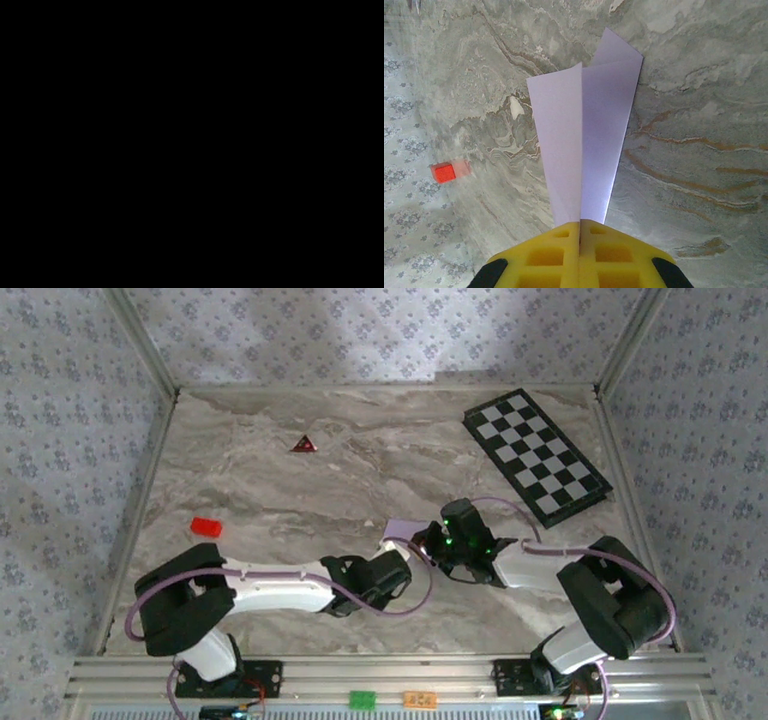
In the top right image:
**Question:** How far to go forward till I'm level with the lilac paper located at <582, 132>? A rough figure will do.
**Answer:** 0.03 m

